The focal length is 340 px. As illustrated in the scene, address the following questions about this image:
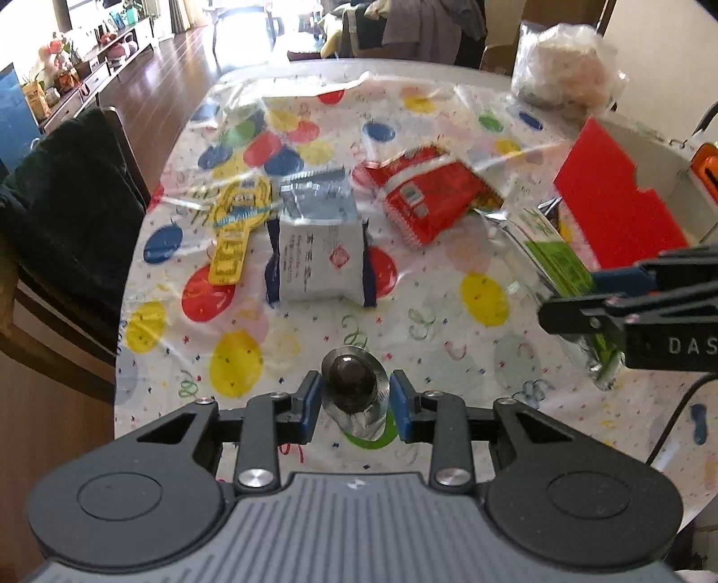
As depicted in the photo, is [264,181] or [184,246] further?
[264,181]

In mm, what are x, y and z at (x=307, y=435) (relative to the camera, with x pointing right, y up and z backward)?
(-16, -44, -103)

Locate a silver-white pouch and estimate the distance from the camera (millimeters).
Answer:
(321,255), 233 millimeters

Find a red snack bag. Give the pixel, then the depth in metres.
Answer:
[426,192], 0.273 metres

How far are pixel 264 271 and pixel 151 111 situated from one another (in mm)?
2507

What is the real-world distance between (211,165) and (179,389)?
23.6 centimetres

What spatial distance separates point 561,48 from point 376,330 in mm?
516

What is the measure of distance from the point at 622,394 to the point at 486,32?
2104mm

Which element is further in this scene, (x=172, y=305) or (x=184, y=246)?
(x=184, y=246)

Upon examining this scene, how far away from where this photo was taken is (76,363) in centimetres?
40.1

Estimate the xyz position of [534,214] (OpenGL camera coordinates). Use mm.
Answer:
(109, 52, -179)

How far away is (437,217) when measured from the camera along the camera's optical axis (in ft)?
0.878

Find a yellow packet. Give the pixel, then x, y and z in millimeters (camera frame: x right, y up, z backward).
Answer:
[236, 228], at (-98, 58, -259)

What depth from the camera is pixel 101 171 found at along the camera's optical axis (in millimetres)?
409

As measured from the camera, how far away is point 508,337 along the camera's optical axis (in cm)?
23.7

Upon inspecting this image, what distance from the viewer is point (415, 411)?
0.104m

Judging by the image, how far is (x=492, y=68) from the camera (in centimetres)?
69.5

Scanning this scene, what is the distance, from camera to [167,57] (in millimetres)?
2460

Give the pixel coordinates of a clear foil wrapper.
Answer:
(351,385)

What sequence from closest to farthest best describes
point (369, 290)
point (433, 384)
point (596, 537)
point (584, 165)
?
point (596, 537), point (433, 384), point (369, 290), point (584, 165)

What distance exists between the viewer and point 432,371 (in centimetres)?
22.1
